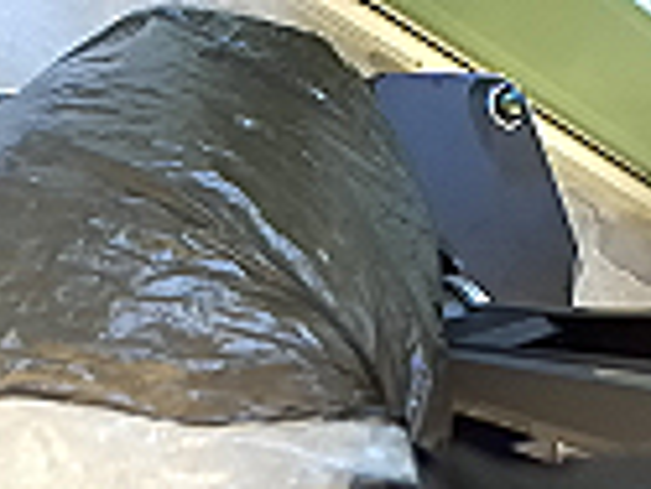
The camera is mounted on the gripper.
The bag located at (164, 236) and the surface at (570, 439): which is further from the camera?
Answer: The surface at (570, 439)
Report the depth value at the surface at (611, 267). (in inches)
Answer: 44.5 inches
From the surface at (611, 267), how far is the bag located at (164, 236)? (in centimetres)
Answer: 122.8 centimetres
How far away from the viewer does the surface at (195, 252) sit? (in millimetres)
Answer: 128 millimetres
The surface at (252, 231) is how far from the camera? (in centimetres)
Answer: 13.7 centimetres
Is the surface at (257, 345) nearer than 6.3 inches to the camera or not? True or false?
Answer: True
